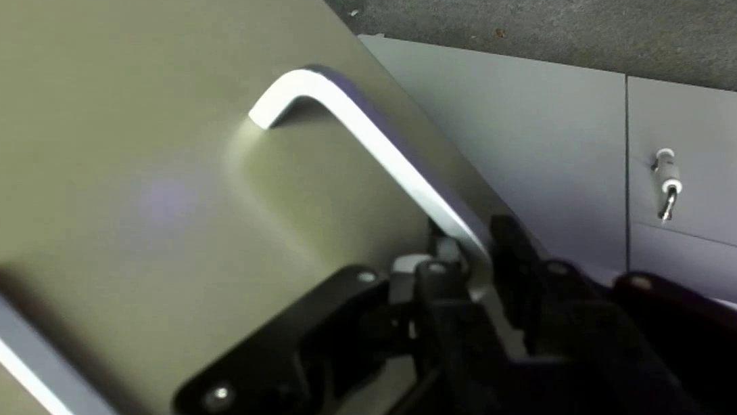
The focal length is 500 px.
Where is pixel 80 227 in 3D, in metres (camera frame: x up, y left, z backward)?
(-0.005, 0.074, -0.128)

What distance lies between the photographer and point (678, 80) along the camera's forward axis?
109.6 centimetres

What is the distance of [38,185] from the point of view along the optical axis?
12.8cm

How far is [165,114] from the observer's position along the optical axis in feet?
0.512

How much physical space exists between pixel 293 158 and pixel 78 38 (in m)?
0.075

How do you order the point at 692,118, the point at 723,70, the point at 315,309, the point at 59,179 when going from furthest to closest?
the point at 723,70
the point at 692,118
the point at 59,179
the point at 315,309

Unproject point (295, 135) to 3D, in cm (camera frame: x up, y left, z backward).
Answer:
(2.5, 2.6, -17.6)

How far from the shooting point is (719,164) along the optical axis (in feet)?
2.143

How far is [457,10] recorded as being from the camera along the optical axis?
1.221m

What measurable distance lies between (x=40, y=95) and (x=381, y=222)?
4.26 inches

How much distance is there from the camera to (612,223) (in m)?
0.503

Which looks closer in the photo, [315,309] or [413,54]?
[315,309]

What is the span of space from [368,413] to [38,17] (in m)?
0.153

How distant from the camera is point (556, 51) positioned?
1172 mm

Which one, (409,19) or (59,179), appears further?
(409,19)

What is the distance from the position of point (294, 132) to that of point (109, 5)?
0.074m

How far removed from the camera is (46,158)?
132 millimetres
